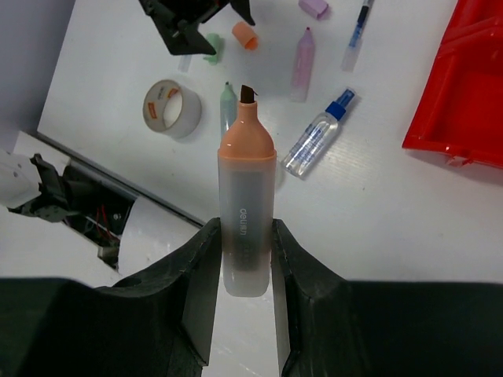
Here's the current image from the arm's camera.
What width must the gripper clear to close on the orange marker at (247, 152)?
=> Around 0.023 m, I'd say.
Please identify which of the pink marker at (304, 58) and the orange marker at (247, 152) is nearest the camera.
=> Closer: the orange marker
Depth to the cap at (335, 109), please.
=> It's about 0.387 m away.
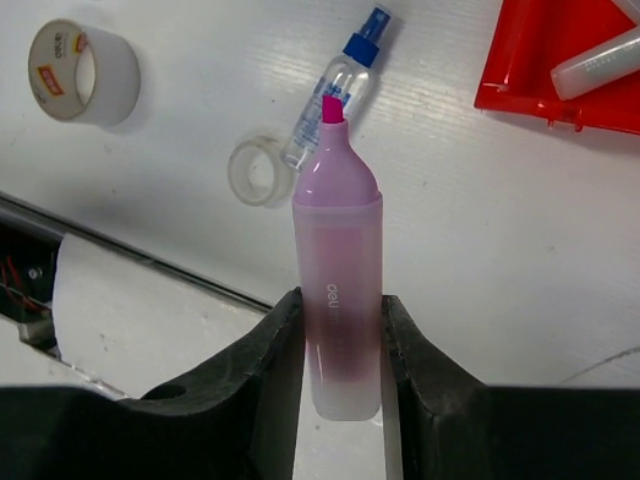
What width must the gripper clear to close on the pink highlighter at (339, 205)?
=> Around 0.024 m, I'd say.
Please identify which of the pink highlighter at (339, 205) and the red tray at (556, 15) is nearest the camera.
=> Closer: the pink highlighter
